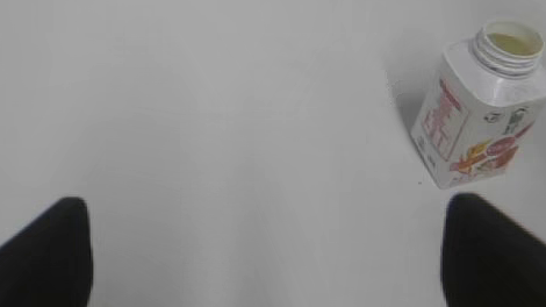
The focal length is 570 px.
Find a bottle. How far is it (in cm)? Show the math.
Location: (490, 88)
Edge pixels: (436, 77), (527, 132)
Span in the image = sqrt((527 - 436)^2 + (132 - 77)^2) = 106 px
True span ≈ 6.5 cm
Distance from the camera = focal length * true span / span in the image = 570 * 6.5 / 106 = 35.0 cm
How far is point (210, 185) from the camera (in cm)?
40.2
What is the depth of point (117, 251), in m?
0.367
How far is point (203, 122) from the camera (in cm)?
43.9
